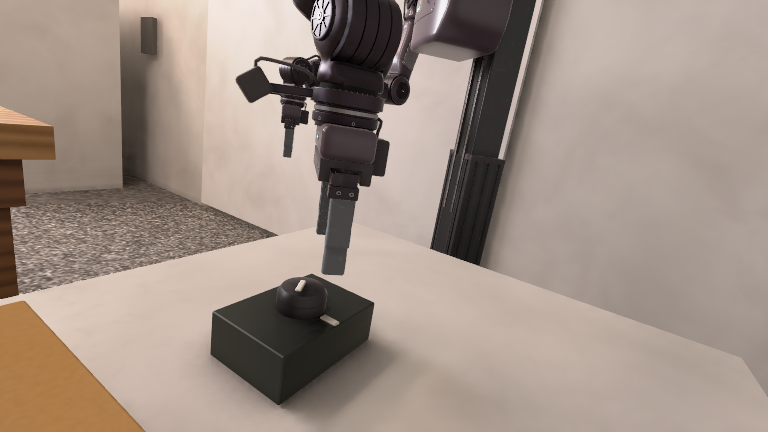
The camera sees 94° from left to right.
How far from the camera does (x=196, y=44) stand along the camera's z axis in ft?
9.618

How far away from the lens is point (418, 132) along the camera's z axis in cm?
194.9

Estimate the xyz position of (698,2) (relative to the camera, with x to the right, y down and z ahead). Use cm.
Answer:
(116.6, -79.1, 134.0)

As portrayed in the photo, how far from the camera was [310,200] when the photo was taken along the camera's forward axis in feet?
7.972

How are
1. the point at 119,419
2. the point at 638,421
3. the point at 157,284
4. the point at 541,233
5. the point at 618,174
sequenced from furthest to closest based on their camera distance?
the point at 541,233 → the point at 618,174 → the point at 157,284 → the point at 638,421 → the point at 119,419

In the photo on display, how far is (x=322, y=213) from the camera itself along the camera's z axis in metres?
0.428

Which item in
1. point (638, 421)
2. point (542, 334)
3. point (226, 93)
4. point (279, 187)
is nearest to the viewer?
point (638, 421)

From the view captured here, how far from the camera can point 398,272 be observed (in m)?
0.642

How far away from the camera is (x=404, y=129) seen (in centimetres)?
199.1

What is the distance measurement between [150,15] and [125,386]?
12.984ft

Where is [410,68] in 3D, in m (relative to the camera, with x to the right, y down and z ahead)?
(0.086, -0.480, 1.177)

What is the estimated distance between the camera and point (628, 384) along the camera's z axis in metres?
0.432

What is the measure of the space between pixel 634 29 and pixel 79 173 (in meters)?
3.864

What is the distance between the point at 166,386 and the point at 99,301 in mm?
179

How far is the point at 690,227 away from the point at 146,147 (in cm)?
419.9

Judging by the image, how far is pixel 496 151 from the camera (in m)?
1.065

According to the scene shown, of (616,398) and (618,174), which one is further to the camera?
(618,174)

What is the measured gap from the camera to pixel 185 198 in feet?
10.818

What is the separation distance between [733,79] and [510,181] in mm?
863

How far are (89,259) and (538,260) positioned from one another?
2346 millimetres

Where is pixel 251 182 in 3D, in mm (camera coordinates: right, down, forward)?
(-998, -252, 2723)

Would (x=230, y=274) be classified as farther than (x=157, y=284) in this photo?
Yes

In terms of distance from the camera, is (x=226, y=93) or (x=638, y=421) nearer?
(x=638, y=421)
